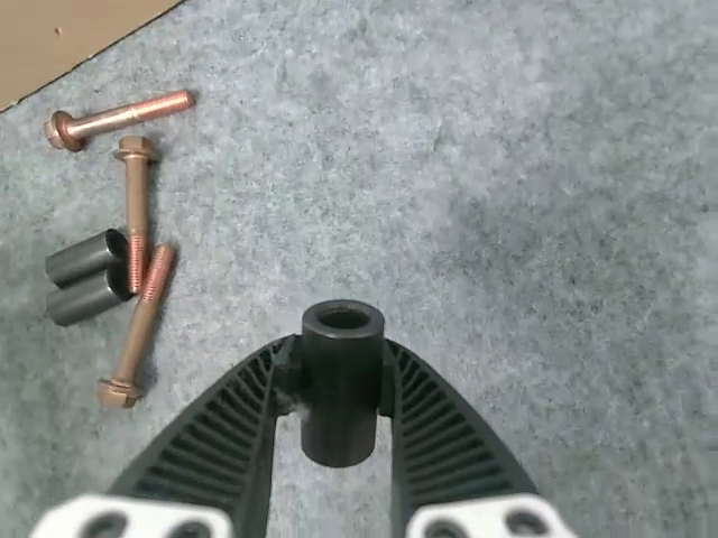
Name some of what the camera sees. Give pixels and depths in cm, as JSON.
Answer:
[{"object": "loose bolts", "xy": [138, 325], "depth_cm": 23.0}]

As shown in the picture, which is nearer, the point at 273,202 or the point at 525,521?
the point at 525,521

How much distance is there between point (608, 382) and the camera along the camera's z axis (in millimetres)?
197

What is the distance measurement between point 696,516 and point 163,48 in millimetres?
317

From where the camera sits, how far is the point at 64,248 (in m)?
0.256

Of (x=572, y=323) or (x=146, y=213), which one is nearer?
(x=572, y=323)

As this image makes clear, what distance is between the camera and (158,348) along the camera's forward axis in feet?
0.776

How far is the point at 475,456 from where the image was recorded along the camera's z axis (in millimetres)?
91

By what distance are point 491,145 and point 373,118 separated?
5.6 centimetres

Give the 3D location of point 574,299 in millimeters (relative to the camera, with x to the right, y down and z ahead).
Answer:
(83, 12, 204)

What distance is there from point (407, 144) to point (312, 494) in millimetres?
157

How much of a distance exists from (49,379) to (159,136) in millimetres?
130

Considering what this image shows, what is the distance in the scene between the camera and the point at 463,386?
0.207 meters

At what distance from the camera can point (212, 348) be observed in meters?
0.231

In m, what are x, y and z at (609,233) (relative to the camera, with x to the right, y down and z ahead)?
(0.097, -0.014, 0.206)

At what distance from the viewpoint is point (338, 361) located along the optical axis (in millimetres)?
111

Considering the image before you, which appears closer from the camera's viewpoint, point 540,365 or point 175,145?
point 540,365

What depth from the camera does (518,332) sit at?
0.206 metres
